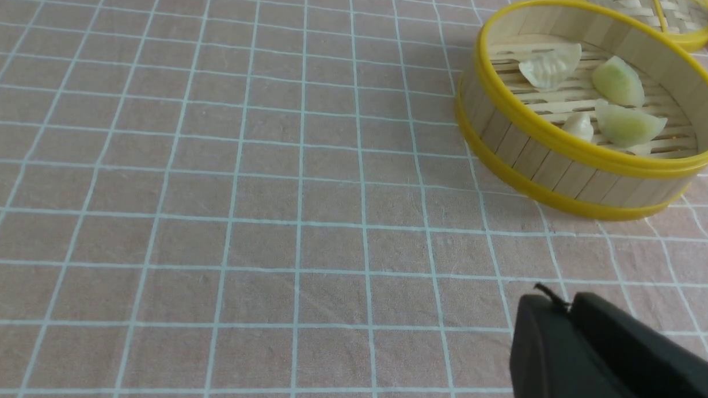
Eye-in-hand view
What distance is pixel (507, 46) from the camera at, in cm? 49.8
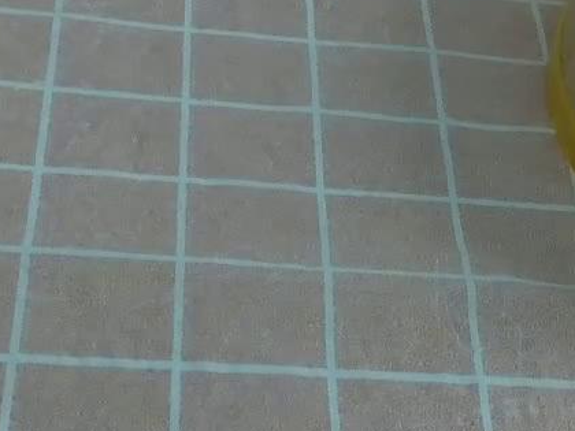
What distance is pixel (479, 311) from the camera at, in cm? 39.7
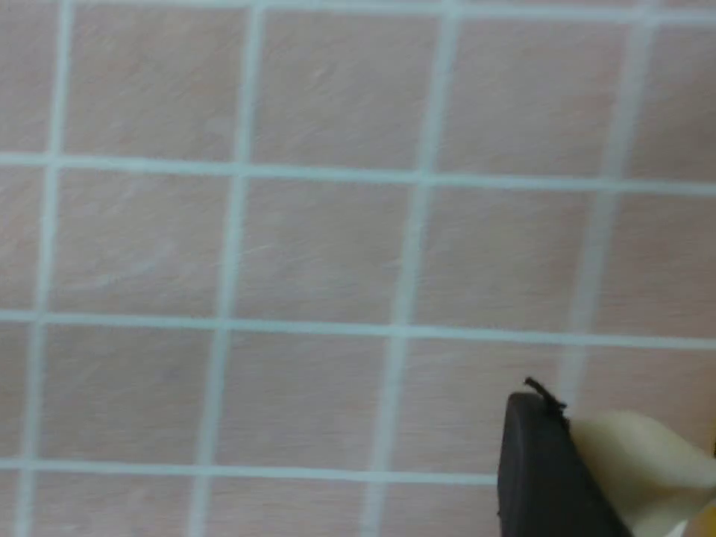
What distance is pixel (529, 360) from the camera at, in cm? 16.4
